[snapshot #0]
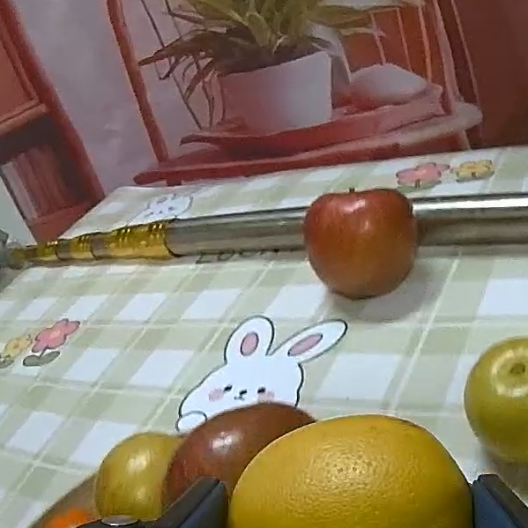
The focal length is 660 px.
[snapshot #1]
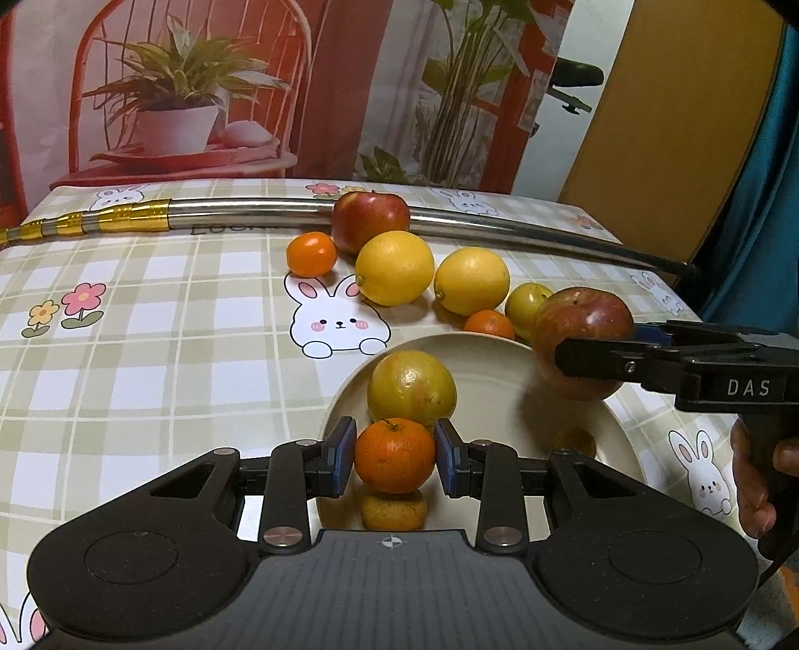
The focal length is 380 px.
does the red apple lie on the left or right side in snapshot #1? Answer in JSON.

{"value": "right"}

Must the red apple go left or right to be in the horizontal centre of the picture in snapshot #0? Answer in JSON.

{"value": "left"}

